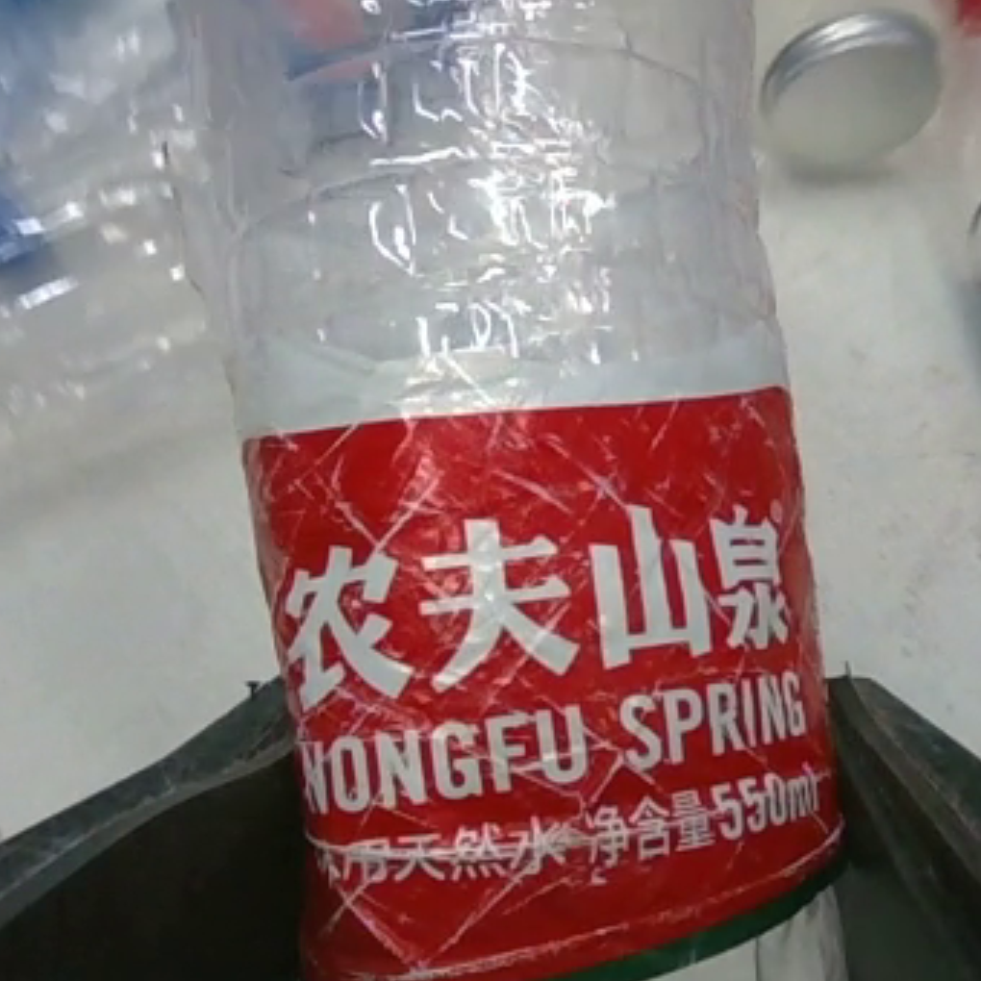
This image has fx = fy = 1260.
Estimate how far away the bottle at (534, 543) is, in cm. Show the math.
Real size ~ 4.6 cm
Edges: (263, 573), (799, 515)
Apparent size = sqrt((799 - 263)**2 + (573 - 515)**2) = 539 px
Distance from the camera = focal length * real size / apparent size = 1260 * 4.6 / 539 = 10.8 cm
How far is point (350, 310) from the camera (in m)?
0.098
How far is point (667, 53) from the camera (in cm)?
10.6
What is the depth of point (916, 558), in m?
0.354
